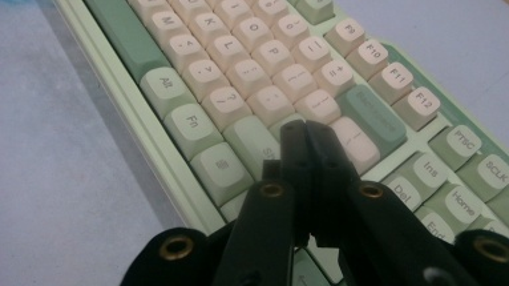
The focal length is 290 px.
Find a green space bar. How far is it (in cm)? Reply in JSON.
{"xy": [140, 53], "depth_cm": 13.4}
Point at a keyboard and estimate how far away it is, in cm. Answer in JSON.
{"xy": [227, 56], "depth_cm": 14.3}
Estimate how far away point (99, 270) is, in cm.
11.2
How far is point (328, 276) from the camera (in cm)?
10.8
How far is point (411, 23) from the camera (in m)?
0.251
